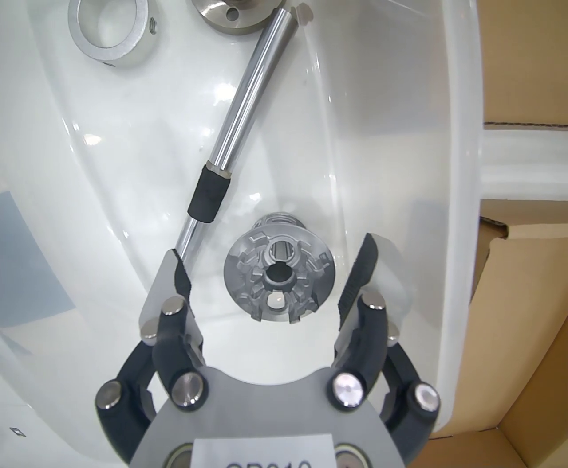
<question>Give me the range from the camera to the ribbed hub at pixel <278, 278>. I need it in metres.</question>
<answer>That's 0.109 metres.</answer>
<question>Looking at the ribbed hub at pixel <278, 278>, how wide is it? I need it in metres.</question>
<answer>Close to 0.057 metres.</answer>
